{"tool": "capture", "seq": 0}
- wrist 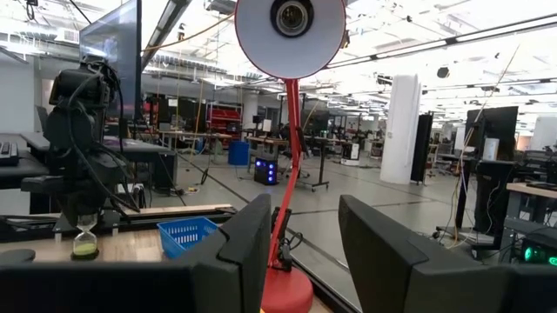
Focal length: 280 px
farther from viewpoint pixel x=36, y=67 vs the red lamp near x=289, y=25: Pixel x=36, y=67
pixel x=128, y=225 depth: 27.2in
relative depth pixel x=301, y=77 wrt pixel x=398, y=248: 10.7in
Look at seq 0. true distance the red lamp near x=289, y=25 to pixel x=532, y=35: 205.6in
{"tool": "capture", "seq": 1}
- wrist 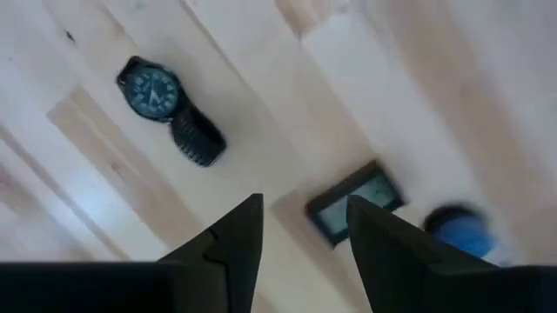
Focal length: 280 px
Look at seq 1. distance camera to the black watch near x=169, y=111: 7.2in
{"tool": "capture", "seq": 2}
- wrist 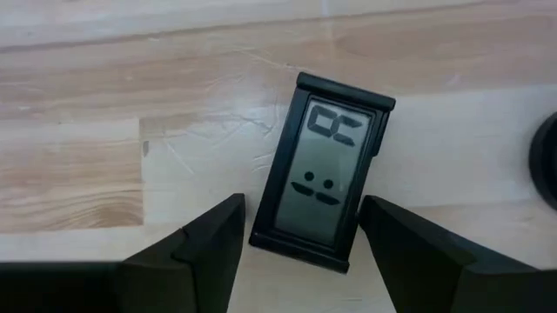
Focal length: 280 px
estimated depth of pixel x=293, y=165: 4.0in
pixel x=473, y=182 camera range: 4.0in
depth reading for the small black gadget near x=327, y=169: 3.9in
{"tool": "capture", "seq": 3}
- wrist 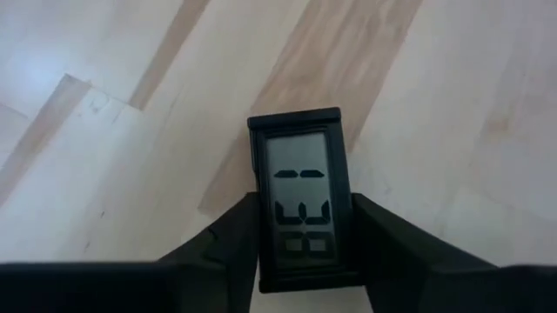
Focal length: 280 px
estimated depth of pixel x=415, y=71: 4.4in
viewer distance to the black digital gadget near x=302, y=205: 3.8in
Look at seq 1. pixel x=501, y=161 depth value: 7.3in
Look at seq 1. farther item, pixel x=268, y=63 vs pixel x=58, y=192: Pixel x=58, y=192
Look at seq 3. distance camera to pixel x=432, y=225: 4.0in
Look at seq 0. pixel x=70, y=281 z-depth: 1.4in
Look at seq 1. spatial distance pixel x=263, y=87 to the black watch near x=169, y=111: 2.4in
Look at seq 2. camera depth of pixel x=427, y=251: 2.7in
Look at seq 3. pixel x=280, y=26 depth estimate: 4.7in
